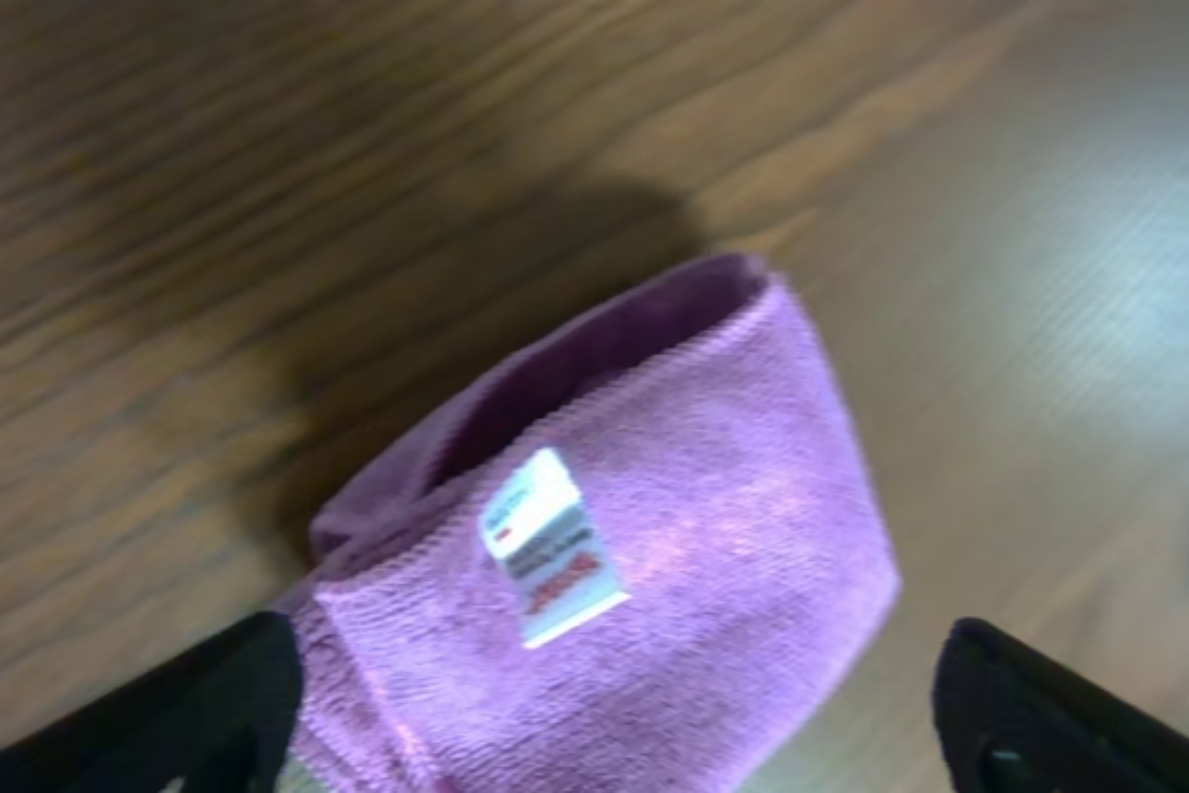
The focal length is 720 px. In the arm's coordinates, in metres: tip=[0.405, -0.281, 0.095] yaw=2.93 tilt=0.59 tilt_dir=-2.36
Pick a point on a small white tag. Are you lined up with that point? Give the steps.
Small white tag: pixel (540, 536)
Going straight down, the gripper lands at: (532, 583)
Offset right in the image ≈ 0.003 m
Offset up in the image ≈ 0.008 m
Image right, in the arm's axes = (cos(yaw), sin(yaw)) = (cos(2.93), sin(2.93)) = (-0.978, 0.210)
Image up, in the arm's axes = (-sin(yaw), cos(yaw)) = (-0.210, -0.978)
Move = offset right × image right + offset up × image up = 0.003 × (-0.978, 0.210) + 0.008 × (-0.210, -0.978) = (-0.005, -0.007) m
New position = tip + move = (0.405, -0.281) + (-0.005, -0.007) = (0.400, -0.288) m
Distance to move = √((-0.005)² + (-0.007)²) = 0.009 m
Lined up (within 0.02 m)? 0.009 < 0.02, so yes
